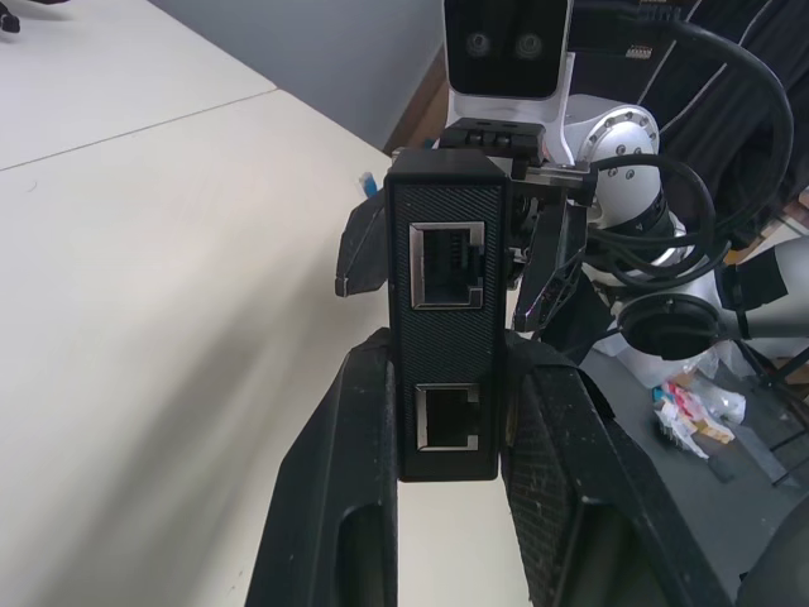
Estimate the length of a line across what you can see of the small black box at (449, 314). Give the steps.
True span ≈ 2.0 cm
Edge pixels: (391, 314), (504, 314)
Span in pixels = 504 - 391 = 113 px
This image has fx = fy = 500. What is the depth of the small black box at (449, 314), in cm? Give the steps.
Distance = focal length · true span / span in pixels = 500 · 2.0 / 113 = 8.8 cm
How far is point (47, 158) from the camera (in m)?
0.30
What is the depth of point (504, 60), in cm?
17.2
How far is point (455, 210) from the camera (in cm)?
8.4
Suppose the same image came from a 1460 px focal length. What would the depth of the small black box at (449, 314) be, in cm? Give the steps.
Distance = focal length · true span / span in pixels = 1460 · 2.0 / 113 = 25.8 cm
